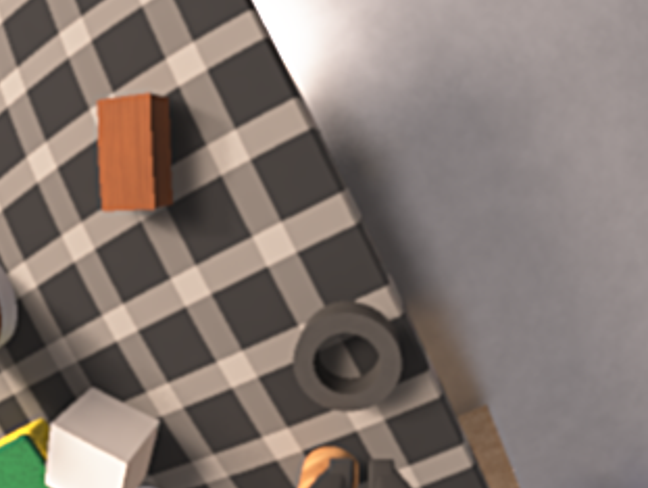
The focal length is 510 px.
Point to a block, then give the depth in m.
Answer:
(134, 153), 0.224 m

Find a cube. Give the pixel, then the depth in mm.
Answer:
(101, 451), 229 mm

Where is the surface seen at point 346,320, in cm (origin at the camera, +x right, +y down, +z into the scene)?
(1.0, 3.5, 23.1)

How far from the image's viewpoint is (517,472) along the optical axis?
3.494ft

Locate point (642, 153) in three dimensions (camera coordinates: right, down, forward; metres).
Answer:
(0.660, -0.196, 0.910)

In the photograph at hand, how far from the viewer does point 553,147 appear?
93.3cm

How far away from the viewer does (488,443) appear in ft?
2.968

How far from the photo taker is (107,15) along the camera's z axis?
23.6 centimetres

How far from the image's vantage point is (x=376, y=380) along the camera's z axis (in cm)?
23.5

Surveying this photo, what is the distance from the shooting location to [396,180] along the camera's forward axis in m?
0.980

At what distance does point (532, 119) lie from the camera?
3.046ft

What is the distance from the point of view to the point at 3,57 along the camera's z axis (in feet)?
0.807
